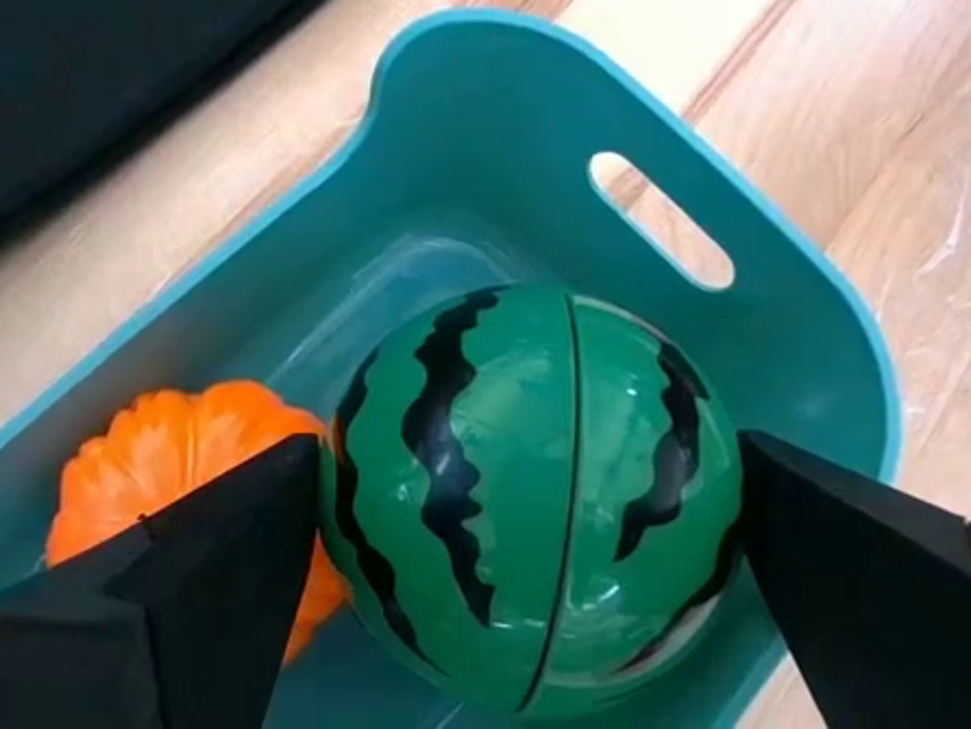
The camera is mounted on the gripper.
Does the robot need to move its hand up or down, as its camera sees things, to point at the teal tupperware near column 456, row 205? Up
Does the teal tupperware near column 456, row 205 lie on the left-hand or right-hand side of the gripper? Left
What's the spacing between the jaw tips and the striped watermelon ball near column 532, row 475, in centimetres? Roughly is fine. 3 cm
Tell me whether the jaws would still fall short of the teal tupperware near column 456, row 205 once pushed 10 cm along their axis. Return a boolean. False
